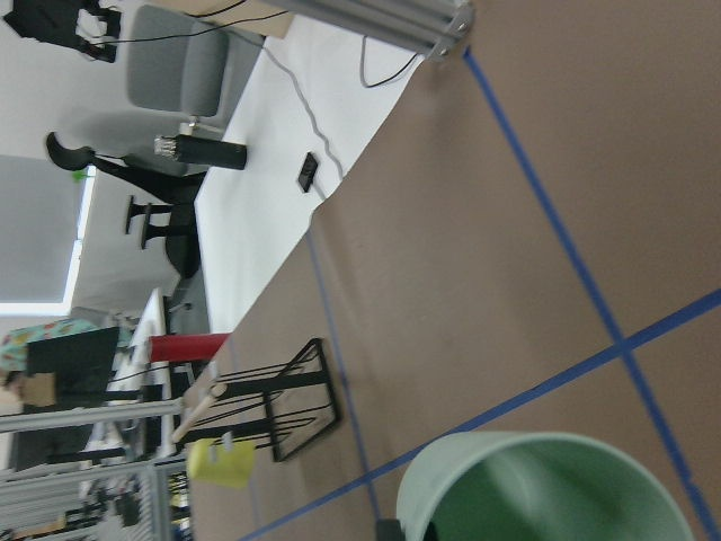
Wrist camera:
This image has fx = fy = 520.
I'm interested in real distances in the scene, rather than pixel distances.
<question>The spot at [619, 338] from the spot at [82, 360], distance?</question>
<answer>214.2 cm</answer>
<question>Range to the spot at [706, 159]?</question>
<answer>37.1 cm</answer>
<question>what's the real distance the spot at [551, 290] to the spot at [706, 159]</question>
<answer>16.2 cm</answer>
